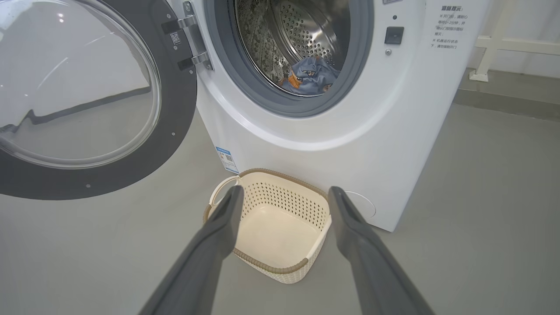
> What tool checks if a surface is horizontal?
A spirit level
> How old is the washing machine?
I can't tell its age from the photo.
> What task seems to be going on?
Unloading or loading laundry
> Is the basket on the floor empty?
Yes, the basket looks empty.
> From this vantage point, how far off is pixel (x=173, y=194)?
802 mm.
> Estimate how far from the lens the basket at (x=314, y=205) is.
568 mm.
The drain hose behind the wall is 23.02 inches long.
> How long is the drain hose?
23.02 inches
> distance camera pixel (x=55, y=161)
381 mm.
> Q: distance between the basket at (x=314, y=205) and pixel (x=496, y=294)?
443 mm.
